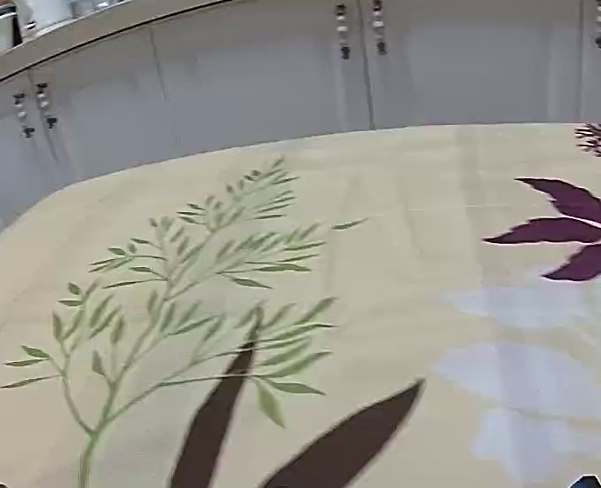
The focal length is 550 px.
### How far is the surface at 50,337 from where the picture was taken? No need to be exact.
28 centimeters

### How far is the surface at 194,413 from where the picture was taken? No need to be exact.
21 centimeters

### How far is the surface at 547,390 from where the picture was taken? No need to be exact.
17 centimeters

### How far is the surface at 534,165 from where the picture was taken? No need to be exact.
34 centimeters

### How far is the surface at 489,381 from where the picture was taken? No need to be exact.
19 centimeters

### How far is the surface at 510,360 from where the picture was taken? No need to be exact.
19 centimeters

